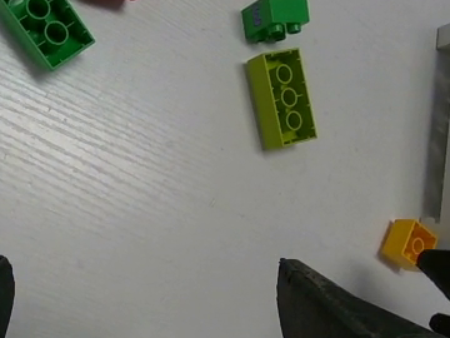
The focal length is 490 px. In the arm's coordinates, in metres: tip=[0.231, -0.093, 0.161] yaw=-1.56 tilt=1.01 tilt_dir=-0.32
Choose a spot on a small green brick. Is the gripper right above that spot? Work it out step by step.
Small green brick: pixel (276, 15)
Where the gripper would land: (33, 251)
Gap right in the image ≈ 0.145 m
Gap up in the image ≈ 0.153 m
Image right, in the arm's axes = (cos(yaw), sin(yaw)) = (cos(-1.56), sin(-1.56)) = (0.011, -1.000)
Image up, in the arm's axes = (-sin(yaw), cos(yaw)) = (1.000, 0.011)
Move = gap right × image right + gap up × image up = 0.145 × (0.011, -1.000) + 0.153 × (1.000, 0.011) = (0.155, -0.143) m
New position = tip + move = (0.231, -0.093) + (0.155, -0.143) = (0.386, -0.236) m
Length of the move = √(0.155² + (-0.143)²) = 0.211 m
Lined up (within 0.02 m)? 0.211 ≥ 0.02, so no
